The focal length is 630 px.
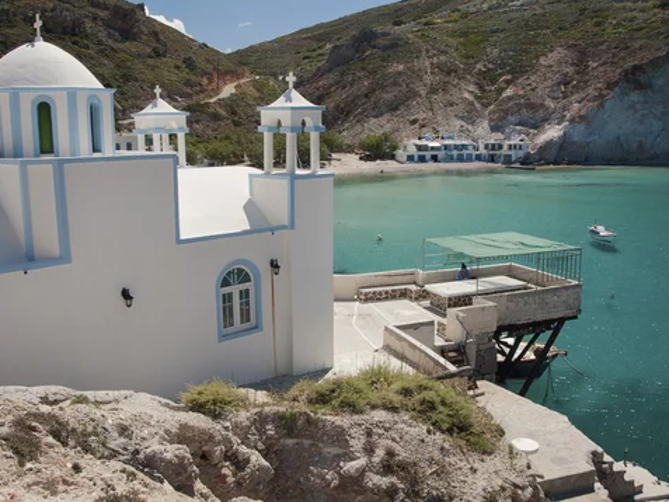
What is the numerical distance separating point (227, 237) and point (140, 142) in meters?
6.76

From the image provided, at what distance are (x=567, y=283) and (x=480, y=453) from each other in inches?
459

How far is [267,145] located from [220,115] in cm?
5873

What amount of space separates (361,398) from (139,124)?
12.0 m

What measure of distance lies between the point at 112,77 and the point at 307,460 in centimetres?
5906

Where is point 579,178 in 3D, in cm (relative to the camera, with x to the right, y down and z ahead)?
(2907, -857, 7516)

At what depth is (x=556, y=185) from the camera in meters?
69.7

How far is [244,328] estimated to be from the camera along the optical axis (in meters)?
13.3

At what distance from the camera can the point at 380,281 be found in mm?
20769

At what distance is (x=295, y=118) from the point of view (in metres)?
13.9

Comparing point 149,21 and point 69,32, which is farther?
point 149,21

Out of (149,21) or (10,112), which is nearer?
(10,112)

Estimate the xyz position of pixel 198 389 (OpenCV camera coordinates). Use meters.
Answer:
(-1.86, 1.89, 8.55)

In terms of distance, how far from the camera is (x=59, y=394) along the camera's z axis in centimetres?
718

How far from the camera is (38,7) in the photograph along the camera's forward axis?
209 ft

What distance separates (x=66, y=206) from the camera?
34.3 feet

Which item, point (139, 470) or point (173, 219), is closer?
point (139, 470)

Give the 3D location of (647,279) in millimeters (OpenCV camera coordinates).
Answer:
(16309, 1498, 33245)

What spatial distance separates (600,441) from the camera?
17306mm

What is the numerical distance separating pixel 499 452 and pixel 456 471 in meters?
1.04

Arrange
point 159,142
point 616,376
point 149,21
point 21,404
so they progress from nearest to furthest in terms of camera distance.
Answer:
point 21,404 → point 159,142 → point 616,376 → point 149,21

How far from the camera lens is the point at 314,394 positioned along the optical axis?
915 centimetres

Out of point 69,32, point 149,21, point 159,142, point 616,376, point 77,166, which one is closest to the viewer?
point 77,166
